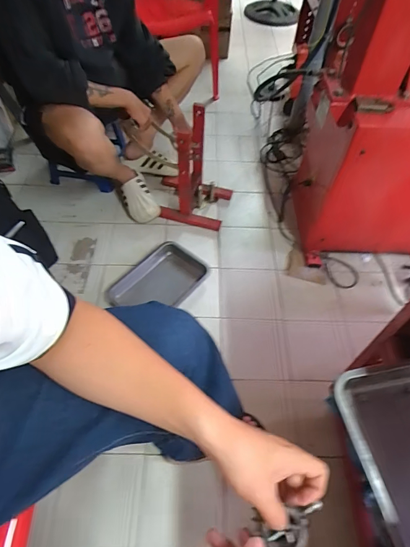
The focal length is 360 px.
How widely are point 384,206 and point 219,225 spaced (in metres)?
0.56

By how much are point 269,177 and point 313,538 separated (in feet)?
4.03

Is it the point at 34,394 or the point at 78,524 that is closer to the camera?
the point at 34,394

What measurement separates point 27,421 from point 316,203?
1073 mm

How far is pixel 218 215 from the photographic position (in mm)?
1391

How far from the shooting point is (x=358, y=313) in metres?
1.16

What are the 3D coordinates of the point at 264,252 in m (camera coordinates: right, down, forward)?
(0.212, -0.076, 1.281)

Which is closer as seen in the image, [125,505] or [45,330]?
[45,330]

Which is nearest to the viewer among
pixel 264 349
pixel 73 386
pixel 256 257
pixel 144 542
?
pixel 73 386

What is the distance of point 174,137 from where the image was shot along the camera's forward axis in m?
1.26

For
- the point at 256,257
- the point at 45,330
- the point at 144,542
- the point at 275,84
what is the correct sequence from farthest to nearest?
the point at 275,84, the point at 256,257, the point at 144,542, the point at 45,330

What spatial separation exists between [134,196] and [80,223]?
215 millimetres

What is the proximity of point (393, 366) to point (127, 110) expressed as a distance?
919 millimetres

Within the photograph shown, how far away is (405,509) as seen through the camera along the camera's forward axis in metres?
0.53

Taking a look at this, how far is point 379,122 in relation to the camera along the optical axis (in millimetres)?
949

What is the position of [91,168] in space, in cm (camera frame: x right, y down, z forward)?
(-30.6, -28.3, 97.9)

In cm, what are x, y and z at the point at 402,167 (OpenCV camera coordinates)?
(59.7, -31.8, 109.1)

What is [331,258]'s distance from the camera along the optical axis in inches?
50.05

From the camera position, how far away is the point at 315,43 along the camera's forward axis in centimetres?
134.3

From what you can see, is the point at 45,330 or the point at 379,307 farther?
the point at 379,307

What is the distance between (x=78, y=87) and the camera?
90.6 cm

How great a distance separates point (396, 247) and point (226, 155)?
0.79 m

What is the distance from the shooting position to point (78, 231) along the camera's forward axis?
4.091 ft
